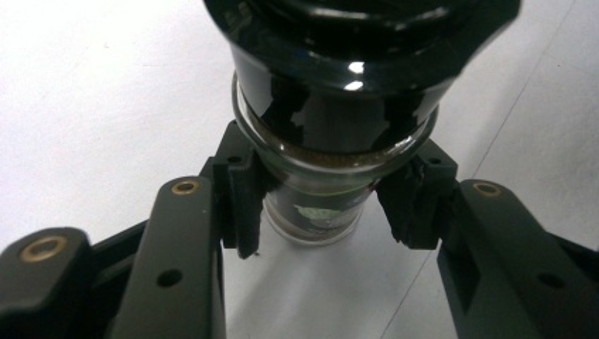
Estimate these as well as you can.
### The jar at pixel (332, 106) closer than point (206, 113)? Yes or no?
yes

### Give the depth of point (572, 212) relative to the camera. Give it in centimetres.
13.4 centimetres

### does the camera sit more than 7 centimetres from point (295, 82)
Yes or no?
no

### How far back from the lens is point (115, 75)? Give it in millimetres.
159 millimetres

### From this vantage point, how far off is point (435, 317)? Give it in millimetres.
116 millimetres

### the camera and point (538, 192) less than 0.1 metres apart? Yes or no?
no

